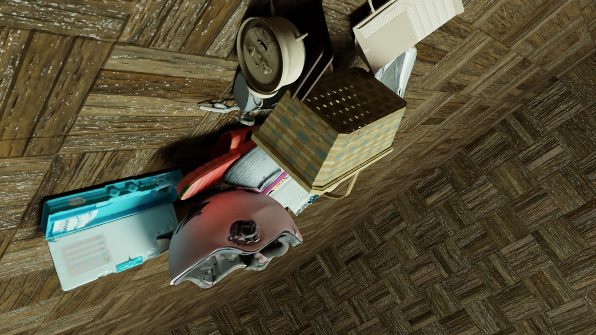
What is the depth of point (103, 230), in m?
0.70
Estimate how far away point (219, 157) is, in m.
0.74
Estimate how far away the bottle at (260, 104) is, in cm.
66.4
